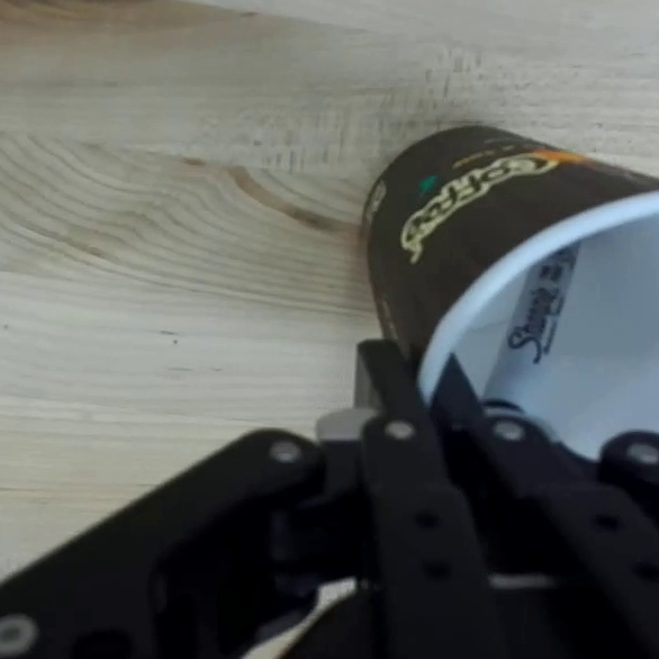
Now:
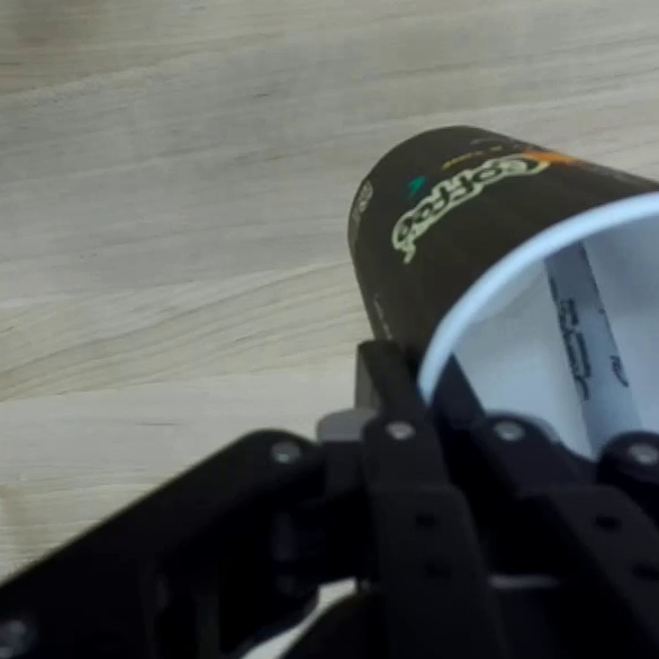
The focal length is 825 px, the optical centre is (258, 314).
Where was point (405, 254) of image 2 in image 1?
moved
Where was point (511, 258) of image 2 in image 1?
moved
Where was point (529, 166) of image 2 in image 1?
moved
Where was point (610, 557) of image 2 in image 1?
on the gripper
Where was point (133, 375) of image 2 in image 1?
out of view
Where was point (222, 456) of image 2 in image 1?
on the gripper
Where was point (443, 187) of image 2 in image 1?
moved
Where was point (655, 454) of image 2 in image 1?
on the gripper
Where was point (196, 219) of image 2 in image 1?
out of view
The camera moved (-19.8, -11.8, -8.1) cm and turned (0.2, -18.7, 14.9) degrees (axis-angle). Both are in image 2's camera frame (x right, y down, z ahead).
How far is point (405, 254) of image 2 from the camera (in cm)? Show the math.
In image 1: it moved, so can't triangulate
Depth ≈ 18.1 cm
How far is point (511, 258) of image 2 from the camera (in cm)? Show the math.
In image 1: it moved, so can't triangulate
Depth ≈ 14.3 cm
